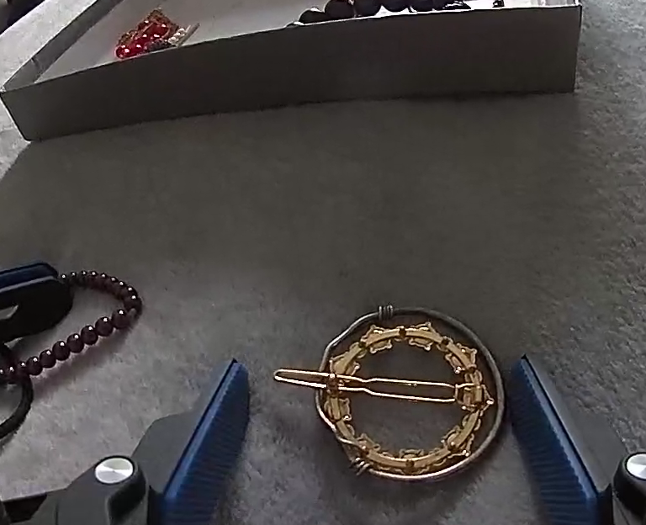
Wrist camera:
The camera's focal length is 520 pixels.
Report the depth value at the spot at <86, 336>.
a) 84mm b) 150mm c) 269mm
b

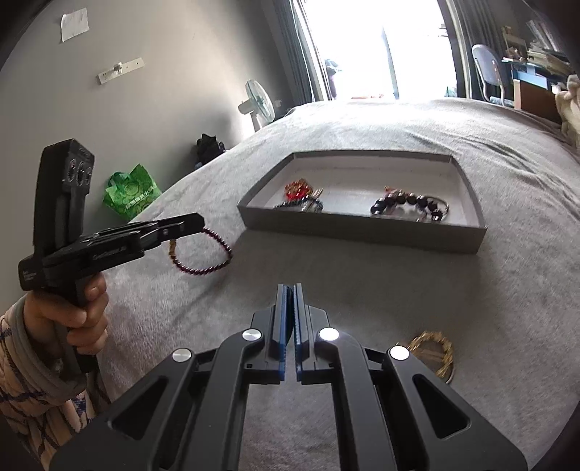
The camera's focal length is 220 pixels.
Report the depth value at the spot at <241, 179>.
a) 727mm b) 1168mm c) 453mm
c

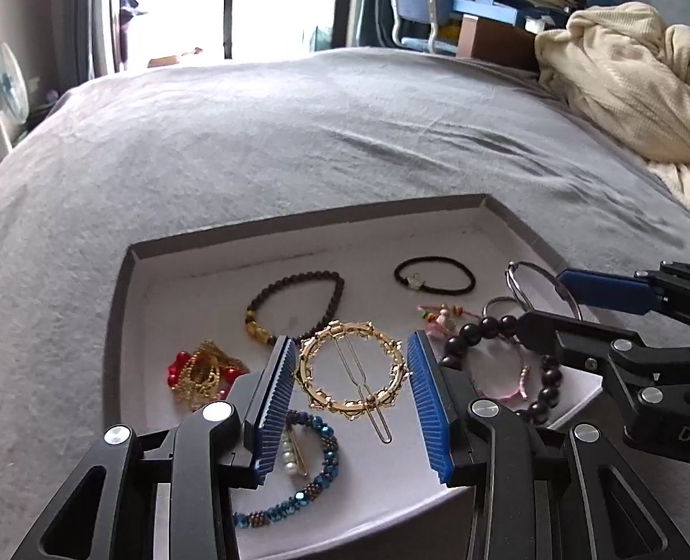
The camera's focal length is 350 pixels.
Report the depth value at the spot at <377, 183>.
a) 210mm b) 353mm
b

